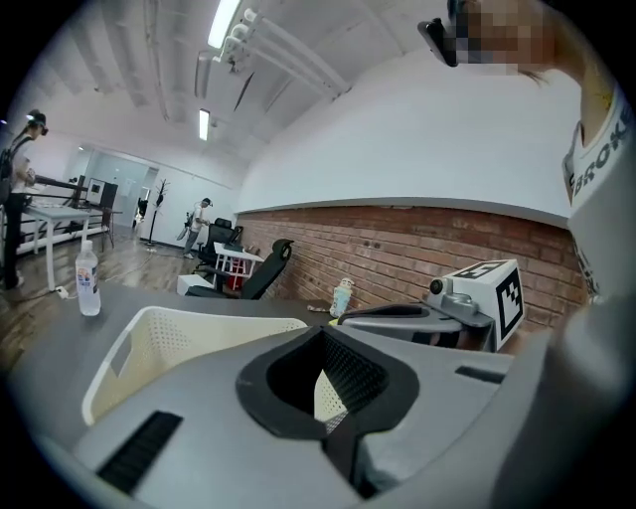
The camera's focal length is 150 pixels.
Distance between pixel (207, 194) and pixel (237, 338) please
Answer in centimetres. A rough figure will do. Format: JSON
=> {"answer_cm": 485}
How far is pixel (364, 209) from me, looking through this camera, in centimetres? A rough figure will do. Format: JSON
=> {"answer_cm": 93}
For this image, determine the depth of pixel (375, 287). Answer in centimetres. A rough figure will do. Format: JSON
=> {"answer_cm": 78}
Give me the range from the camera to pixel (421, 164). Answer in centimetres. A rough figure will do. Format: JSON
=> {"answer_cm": 57}
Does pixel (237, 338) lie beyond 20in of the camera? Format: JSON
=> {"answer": false}
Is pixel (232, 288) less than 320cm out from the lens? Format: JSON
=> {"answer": true}
